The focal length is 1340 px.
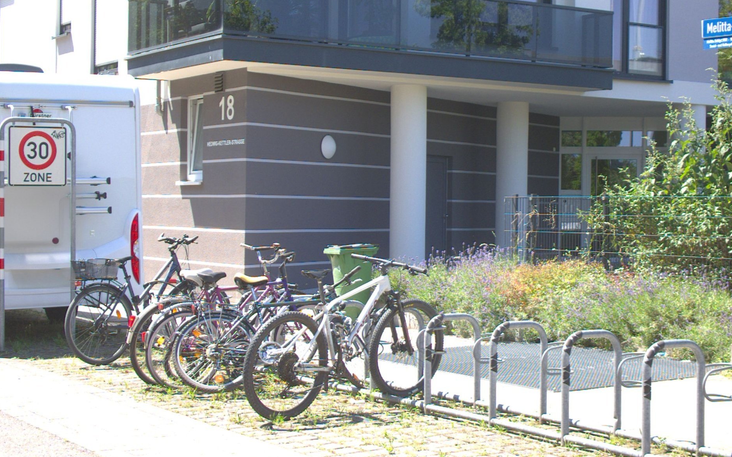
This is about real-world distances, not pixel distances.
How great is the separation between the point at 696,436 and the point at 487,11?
17.1 meters

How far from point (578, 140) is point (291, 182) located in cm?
1373

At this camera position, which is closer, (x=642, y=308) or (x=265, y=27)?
(x=642, y=308)

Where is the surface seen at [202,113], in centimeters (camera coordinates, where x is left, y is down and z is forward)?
(255, -179, 2091)

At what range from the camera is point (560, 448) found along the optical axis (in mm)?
7683

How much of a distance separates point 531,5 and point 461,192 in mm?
3499

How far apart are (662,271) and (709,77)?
11157 millimetres

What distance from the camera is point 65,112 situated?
1348 cm

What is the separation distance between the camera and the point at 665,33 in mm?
23637

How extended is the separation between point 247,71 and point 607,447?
1242 cm

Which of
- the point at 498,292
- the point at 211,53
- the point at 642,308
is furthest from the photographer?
the point at 211,53

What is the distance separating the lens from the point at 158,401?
9776mm

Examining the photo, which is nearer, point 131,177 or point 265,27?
point 131,177

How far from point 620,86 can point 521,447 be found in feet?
51.1

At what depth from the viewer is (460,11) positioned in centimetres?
2537

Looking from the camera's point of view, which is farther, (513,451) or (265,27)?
(265,27)

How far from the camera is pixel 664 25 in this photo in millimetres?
23629

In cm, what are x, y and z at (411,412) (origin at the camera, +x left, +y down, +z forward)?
(-30, 122, 897)

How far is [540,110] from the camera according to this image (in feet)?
77.9

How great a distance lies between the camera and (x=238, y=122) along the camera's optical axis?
19.5 m

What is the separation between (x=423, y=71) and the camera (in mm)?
20163

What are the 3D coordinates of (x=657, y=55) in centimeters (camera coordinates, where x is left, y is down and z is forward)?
(-514, -304, 2367)

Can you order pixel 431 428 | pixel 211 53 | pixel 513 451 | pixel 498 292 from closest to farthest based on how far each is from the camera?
1. pixel 513 451
2. pixel 431 428
3. pixel 498 292
4. pixel 211 53
